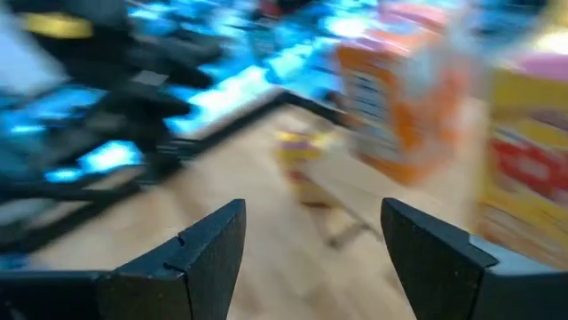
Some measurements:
Q: What translation, sideways and vertical only, points the jaws at the orange box at (393, 60)? Give it in cm. No need to be exact. Answer in a sentence.
A: Go 6 centimeters right and 5 centimeters up.
Q: Need to know: does aligning with the yellow box at (525, 177) require a leftward move of the jaws?
A: nope
Q: how far forward must the claw go to be level with the orange box at (393, 60)
Give it in cm. No need to be exact. Tell me briefly.
A: Close to 10 centimeters.
Q: Robot, how far forward along the tool axis is the yellow box at (525, 177) from your fingertips? Give it in cm. No need to be exact. Tell me briefly.
A: About 3 centimeters.
